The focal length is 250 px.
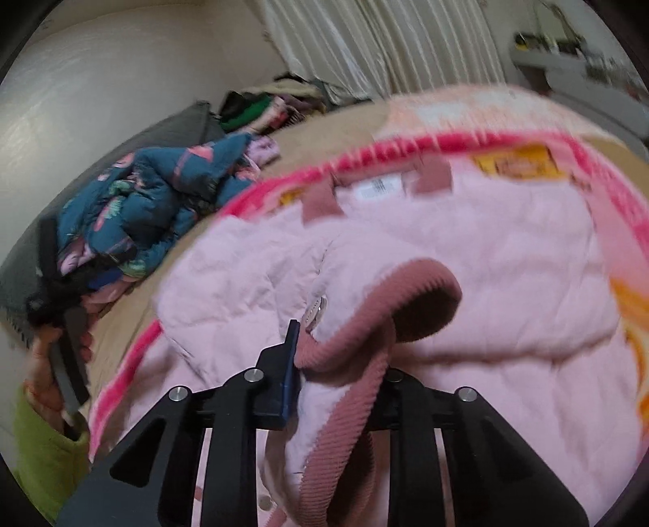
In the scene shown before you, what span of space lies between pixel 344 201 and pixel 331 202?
33 mm

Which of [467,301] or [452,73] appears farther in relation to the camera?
[452,73]

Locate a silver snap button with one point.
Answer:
(316,312)

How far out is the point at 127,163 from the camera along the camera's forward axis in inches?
28.02

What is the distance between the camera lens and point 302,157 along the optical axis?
82.1cm

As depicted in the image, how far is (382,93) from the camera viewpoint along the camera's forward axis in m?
1.947

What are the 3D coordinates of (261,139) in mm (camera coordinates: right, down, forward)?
(-255, -533, 923)

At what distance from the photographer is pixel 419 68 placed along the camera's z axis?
1673mm

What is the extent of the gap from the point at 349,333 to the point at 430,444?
0.139ft

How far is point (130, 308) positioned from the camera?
574mm

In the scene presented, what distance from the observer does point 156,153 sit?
0.631 m

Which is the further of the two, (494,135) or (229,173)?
(229,173)

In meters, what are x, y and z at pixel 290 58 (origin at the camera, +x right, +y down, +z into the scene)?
(-0.327, -2.115, 1.849)

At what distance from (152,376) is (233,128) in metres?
2.075

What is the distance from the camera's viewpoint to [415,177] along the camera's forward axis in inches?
13.96

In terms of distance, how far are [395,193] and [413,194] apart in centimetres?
3.9

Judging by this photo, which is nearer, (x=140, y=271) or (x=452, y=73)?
(x=140, y=271)

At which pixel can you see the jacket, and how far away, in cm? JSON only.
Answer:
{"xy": [466, 251], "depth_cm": 18.7}

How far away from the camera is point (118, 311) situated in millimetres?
610
